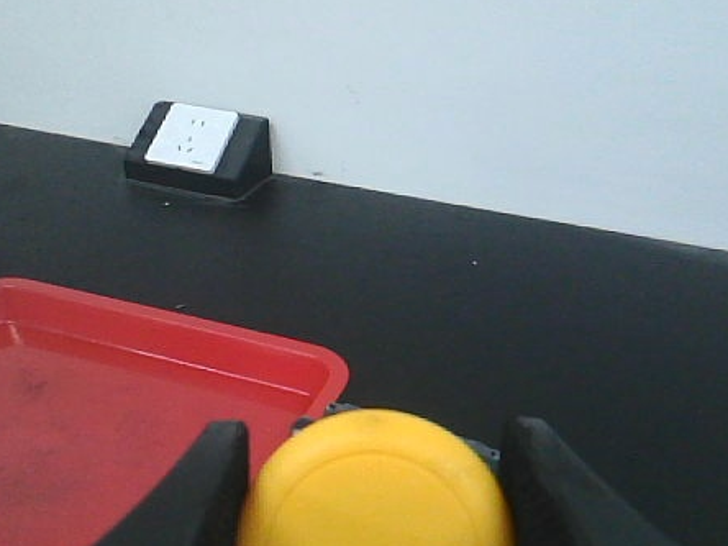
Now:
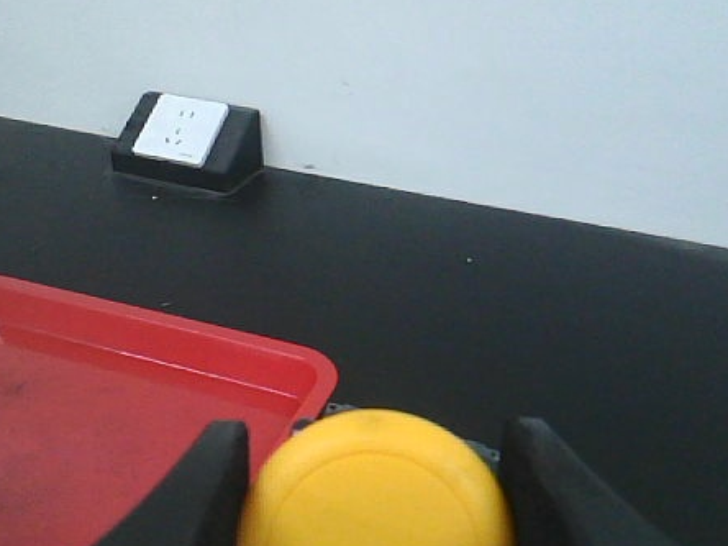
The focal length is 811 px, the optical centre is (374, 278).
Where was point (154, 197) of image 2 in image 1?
[167, 203]
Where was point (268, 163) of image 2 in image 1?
[277, 170]
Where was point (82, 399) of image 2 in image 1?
[102, 396]
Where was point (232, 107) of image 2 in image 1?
[242, 115]
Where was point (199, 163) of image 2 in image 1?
[210, 170]
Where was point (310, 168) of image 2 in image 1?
[319, 174]
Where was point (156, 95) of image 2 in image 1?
[168, 105]
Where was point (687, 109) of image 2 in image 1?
[686, 115]
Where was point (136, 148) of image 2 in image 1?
[149, 156]
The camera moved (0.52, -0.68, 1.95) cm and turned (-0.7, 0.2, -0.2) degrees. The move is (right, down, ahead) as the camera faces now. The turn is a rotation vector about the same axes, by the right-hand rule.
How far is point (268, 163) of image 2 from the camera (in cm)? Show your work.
In image 1: (277, 170)
Lens distortion: small
Corrected for the turn = (277, 170) rotated by (0.7, -0.2, 0.2) degrees = (274, 160)
Parallax in x = 274 - 268 = 6 px, too small to triangulate
Depth ≈ 96.3 cm
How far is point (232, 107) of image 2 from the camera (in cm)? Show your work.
In image 1: (242, 115)
Lens distortion: small
Corrected for the turn = (242, 115) rotated by (0.7, -0.2, 0.2) degrees = (239, 104)
Parallax in x = 239 - 232 = 7 px, too small to triangulate
Depth ≈ 92.7 cm
